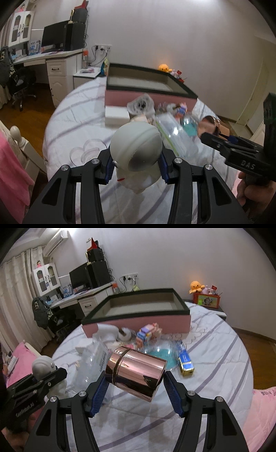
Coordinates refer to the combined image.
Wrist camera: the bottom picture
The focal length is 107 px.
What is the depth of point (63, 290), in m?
1.733
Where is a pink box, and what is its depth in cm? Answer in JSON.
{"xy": [138, 322], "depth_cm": 23.9}
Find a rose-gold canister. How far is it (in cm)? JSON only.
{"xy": [136, 372], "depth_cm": 8.9}
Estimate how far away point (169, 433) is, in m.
0.096
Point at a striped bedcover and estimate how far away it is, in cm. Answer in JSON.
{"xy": [215, 348], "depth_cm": 18.1}
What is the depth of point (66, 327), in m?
1.676
